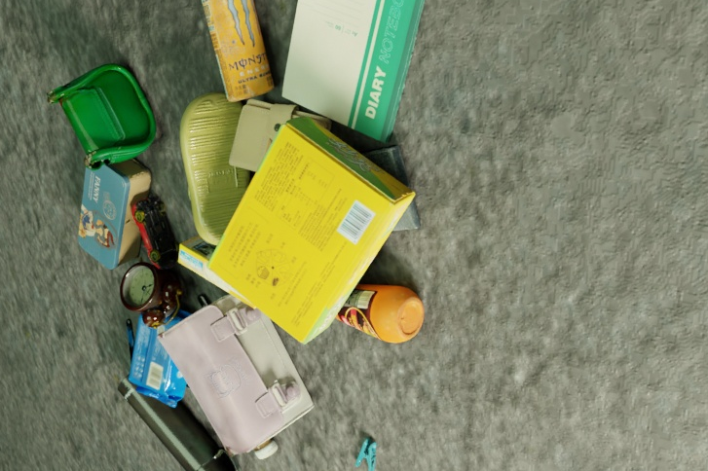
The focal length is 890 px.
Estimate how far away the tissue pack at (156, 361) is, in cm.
137.4
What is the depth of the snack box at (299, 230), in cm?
102.2
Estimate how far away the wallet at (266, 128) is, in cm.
106.0
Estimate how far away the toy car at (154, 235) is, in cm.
129.5
